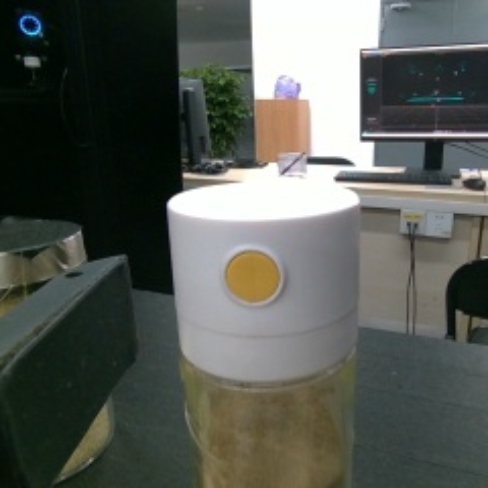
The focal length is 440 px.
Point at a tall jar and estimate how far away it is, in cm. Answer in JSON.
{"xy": [263, 236], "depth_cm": 11.2}
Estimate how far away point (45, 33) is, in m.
1.32
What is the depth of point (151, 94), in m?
1.34
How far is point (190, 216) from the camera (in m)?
0.12
